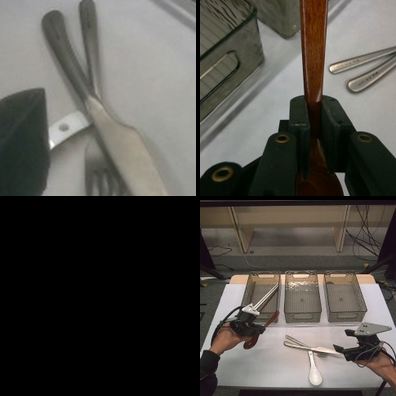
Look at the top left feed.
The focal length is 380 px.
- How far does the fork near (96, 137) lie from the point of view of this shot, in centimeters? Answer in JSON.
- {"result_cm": 23.5}
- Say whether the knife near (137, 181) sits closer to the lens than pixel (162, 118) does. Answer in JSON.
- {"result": true}
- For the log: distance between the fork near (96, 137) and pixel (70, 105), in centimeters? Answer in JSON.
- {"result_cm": 3.6}
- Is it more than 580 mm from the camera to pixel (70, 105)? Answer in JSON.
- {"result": false}
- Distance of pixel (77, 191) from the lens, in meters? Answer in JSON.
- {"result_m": 0.221}
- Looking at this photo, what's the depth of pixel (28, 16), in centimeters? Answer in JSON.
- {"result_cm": 31.9}
